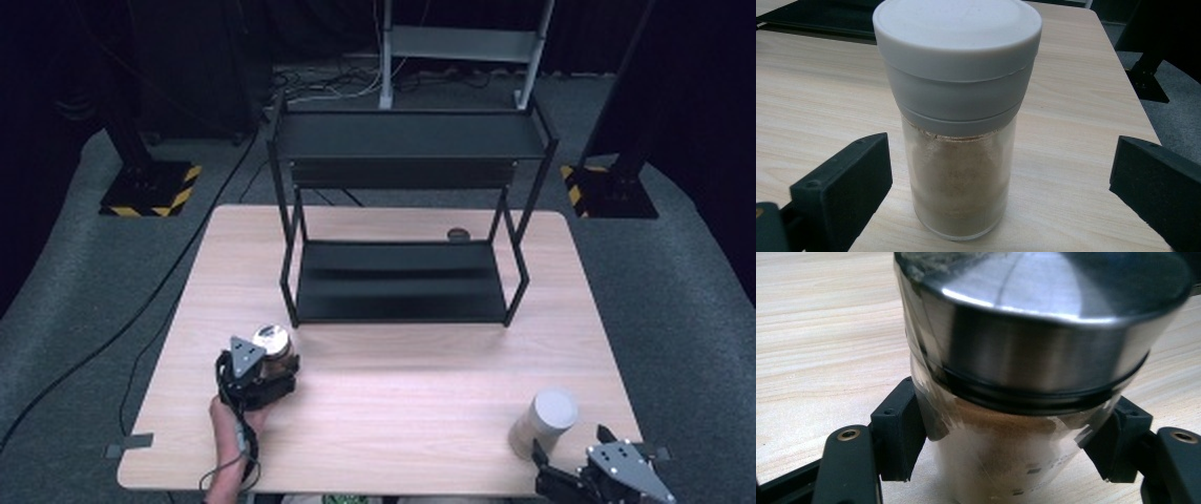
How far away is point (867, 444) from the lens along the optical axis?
0.061 m

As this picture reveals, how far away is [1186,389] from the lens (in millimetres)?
204

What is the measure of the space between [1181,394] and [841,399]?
29.1 cm

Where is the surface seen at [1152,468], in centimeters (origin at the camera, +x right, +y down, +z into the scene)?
(5.0, 2.6, 6.5)

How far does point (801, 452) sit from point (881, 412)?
12.6cm

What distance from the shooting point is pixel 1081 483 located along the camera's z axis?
0.155m

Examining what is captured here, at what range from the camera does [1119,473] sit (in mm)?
75

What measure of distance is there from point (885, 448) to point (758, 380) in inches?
7.89

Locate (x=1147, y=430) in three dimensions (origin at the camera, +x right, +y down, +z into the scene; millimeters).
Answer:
(53, 17, 71)

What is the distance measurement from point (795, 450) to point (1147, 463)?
0.642 ft

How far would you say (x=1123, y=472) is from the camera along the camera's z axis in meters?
0.075

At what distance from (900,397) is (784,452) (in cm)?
13.3

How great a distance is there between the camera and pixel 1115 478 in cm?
7.6

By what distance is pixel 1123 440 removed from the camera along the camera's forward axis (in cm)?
7.2

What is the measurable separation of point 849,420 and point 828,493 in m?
0.140

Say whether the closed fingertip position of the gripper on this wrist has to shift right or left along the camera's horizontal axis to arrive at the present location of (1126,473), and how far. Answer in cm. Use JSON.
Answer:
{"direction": "right", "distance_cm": 4.0}

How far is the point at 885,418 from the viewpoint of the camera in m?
0.069

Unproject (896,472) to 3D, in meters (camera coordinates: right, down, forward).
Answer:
(-0.027, 0.031, 0.073)

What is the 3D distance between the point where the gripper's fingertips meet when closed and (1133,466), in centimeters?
6.1

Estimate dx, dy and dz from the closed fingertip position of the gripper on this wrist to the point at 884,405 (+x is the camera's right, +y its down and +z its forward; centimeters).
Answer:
(-4.0, 0.2, -3.9)

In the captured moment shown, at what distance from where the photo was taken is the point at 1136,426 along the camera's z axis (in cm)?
7.1
